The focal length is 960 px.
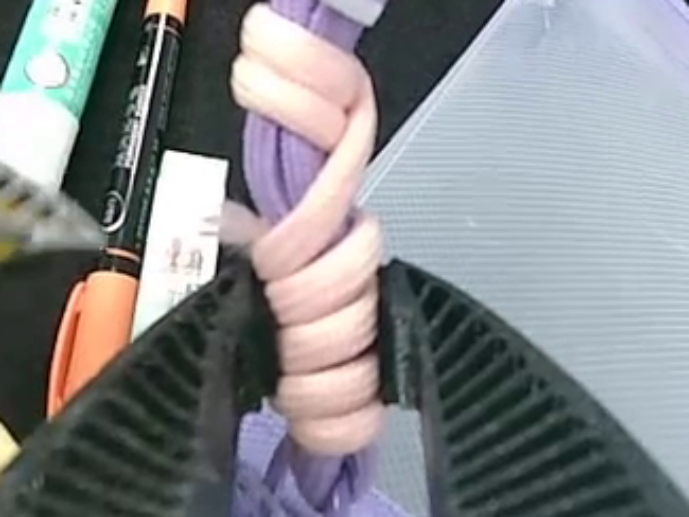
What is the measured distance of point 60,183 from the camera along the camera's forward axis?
0.791ft

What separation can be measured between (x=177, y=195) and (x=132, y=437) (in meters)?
0.149

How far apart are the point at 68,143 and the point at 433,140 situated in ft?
0.334

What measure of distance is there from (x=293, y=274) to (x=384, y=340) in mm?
14

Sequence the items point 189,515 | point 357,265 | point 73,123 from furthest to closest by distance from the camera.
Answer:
point 73,123 > point 357,265 > point 189,515

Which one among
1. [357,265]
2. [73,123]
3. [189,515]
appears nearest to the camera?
[189,515]

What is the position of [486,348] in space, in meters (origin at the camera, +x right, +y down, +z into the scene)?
(0.016, 0.010, 0.108)

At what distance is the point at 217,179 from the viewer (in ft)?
0.800

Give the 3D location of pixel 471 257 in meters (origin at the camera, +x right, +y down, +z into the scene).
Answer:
(0.035, 0.000, 0.262)

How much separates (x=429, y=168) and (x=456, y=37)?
5.0 centimetres

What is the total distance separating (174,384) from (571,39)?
237 millimetres

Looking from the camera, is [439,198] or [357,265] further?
[439,198]

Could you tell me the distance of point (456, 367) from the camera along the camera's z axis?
0.107 m

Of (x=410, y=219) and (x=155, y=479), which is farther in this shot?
(x=410, y=219)

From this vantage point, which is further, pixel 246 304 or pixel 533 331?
pixel 533 331

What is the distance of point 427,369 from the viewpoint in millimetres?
109

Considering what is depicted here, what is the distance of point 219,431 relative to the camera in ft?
0.324

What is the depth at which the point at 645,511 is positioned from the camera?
0.085 metres

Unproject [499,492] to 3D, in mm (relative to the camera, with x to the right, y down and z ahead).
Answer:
(14, 21, 90)

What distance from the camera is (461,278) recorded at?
0.259m

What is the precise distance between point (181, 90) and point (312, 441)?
15.9 centimetres

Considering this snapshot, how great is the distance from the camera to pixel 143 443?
94 mm

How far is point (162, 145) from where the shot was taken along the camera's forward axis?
24.3cm
